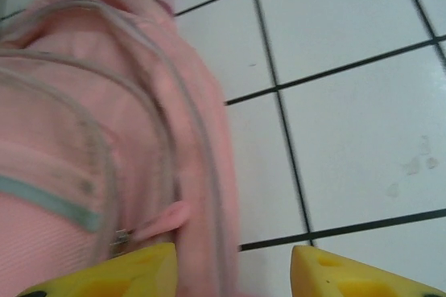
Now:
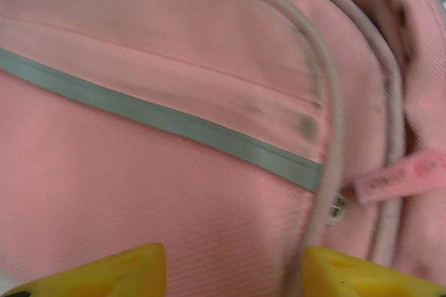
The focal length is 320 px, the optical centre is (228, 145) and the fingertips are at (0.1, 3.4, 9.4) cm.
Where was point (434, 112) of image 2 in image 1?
[187, 176]
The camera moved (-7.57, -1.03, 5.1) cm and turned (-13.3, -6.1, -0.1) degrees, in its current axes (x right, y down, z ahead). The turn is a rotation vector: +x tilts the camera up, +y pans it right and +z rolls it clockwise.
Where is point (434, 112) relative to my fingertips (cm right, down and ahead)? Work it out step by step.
In image 1: (187, 176)
Lens distortion: small
With the camera's turn undone = (187, 176) rotated by (13.3, 6.1, 0.1) degrees = (221, 101)
Shift in x = 221 - 434 = -213 px
Pixels from centre = 221 - 228 = -7 px
Depth = (focal length * move right - pixels from centre * move ahead) / shift = (320 * (-7.57) - (-7) * 5.1) / (-213) = (-2422.4 - (-35.7)) / (-213) = -2386.7 / (-213) = 11.2 cm
Right of the camera = (x - centre x) * depth / focal length = (434 - 228) * 11.2 / 320 = 7.2 cm
Down from the camera = (y - centre y) * depth / focal length = (112 - 145) * 11.2 / 320 = -1.2 cm
From the fingertips = (right, down, depth) - fingertips = (7.2, -1.2, 11.2) - (0.1, 3.4, 9.4) = (7.1, -4.6, 1.8) cm
Is that point where the fingertips would close? no
